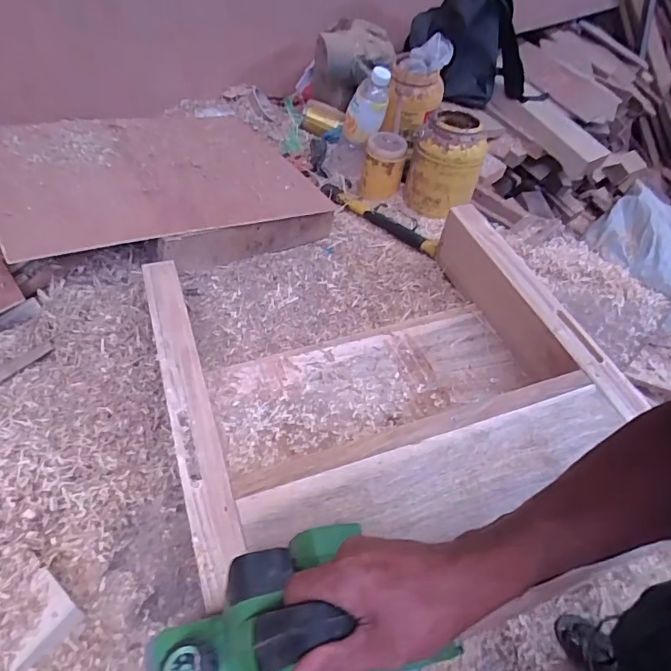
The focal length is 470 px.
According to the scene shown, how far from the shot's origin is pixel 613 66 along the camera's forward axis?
200.0cm

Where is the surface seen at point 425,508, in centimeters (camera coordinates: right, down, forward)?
(10.0, 19.3, 52.9)

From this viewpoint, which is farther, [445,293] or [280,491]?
[445,293]

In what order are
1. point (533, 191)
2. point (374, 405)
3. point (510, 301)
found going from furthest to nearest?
point (533, 191), point (510, 301), point (374, 405)

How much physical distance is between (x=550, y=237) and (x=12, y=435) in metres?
1.068

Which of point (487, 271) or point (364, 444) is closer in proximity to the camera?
point (364, 444)

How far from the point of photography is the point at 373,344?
80.4 cm

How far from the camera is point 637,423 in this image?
38.0 cm

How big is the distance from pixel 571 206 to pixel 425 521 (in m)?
1.671

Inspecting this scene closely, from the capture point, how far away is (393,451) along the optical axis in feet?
1.875

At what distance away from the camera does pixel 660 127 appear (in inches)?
84.75

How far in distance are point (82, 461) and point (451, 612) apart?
500 millimetres

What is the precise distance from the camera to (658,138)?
2.211 metres

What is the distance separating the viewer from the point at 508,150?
1442 millimetres

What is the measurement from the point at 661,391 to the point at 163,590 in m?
1.592

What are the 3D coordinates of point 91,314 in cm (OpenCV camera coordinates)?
(-34.1, -3.0, 66.2)

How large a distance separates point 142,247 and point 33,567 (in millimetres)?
448

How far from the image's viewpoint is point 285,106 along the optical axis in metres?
1.227

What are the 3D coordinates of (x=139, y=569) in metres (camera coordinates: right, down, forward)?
(-0.242, 0.289, 0.585)

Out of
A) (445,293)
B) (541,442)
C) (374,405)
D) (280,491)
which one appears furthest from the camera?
(445,293)

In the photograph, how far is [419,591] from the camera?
31.5 centimetres

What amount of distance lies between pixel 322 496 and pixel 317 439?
161 mm

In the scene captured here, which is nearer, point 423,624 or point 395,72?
point 423,624
